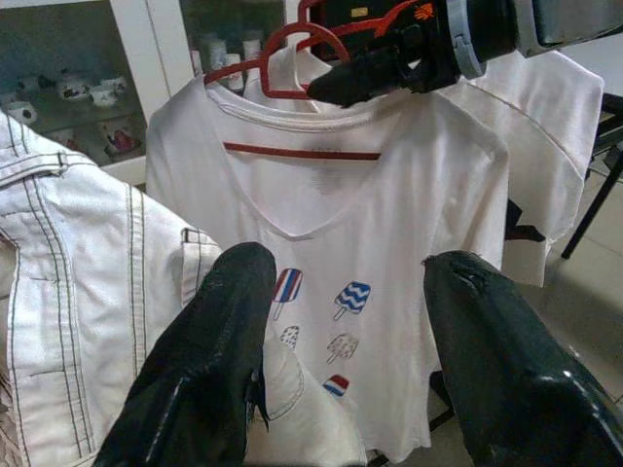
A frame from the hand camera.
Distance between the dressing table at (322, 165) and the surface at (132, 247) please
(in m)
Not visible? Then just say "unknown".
unknown
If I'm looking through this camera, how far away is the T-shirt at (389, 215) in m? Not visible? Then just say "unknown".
0.383 m
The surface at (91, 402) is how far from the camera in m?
0.270 m
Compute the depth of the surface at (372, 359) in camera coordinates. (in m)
0.470 m
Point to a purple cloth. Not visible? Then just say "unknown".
unknown
